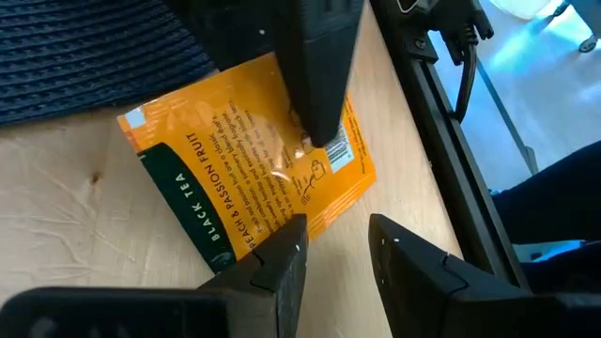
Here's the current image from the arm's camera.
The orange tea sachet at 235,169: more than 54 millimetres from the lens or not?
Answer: Yep
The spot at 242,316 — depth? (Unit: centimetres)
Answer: 4.0 centimetres, roughly.
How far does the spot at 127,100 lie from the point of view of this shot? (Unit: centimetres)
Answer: I'd say 10.9 centimetres.
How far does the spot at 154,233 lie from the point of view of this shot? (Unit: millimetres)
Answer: The camera is 95 millimetres from the spot at 154,233.
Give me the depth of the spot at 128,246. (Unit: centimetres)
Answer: 9.0 centimetres.
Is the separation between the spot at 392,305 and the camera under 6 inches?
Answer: Yep
